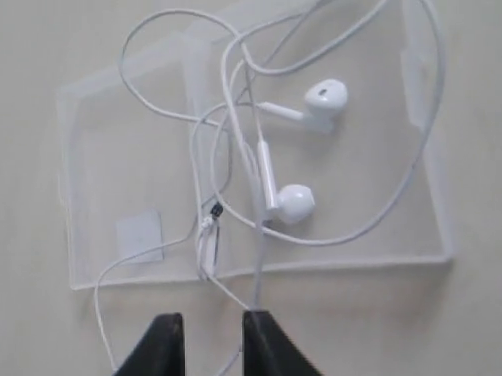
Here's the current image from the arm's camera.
Prompt: Shift the hand to face the buds seen at column 326, row 100: how much over and up or down in inches? Just the number. Positive means right and down.
Response: [1.9, -1.8]

Prompt: how far to strafe and how far to raise or lower to aim at the white earphones seen at column 267, row 170
Use inches. Just the number. Count right and down as positive.
Response: [1.0, -0.6]

Prompt: Does the label seen at column 139, row 237 appear on the left or right relative to the tool tip?
Response: left

Prompt: What's the along-axis gap between the gripper tips and the buds seen at column 326, row 100 in inches? Just the number.
Response: 4.1

Prompt: Would a 4 in advance of the TCP along its approach vector fall short of the label seen at column 139, row 237?
Response: Yes.

